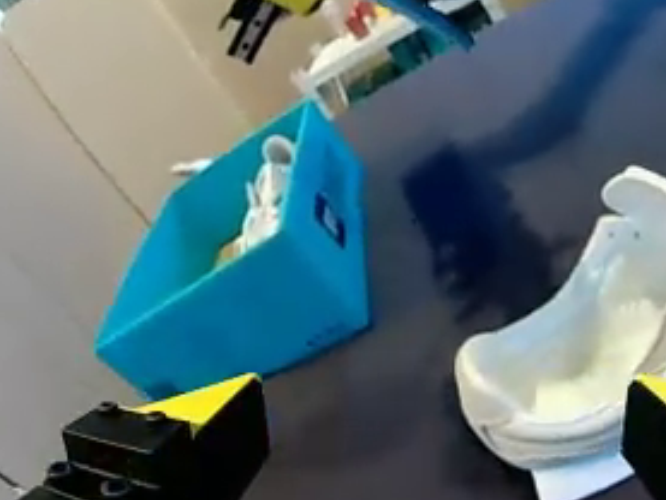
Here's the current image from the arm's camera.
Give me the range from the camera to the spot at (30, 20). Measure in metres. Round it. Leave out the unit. 2.0
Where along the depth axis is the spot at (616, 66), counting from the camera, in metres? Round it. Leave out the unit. 0.5
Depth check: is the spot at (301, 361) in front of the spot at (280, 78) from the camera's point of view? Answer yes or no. Yes
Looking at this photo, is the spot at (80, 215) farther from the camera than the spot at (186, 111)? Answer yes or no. No
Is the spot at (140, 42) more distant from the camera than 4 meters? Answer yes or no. No
